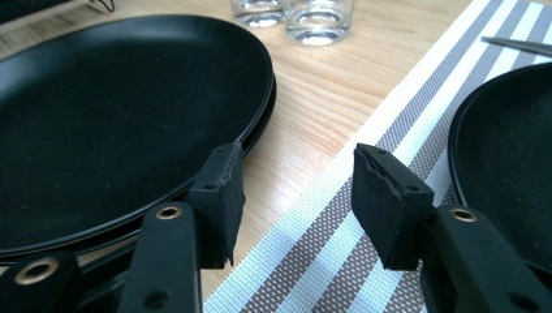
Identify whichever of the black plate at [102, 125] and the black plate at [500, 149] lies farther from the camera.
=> black plate at [102, 125]
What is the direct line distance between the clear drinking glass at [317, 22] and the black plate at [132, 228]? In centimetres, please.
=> 21.9
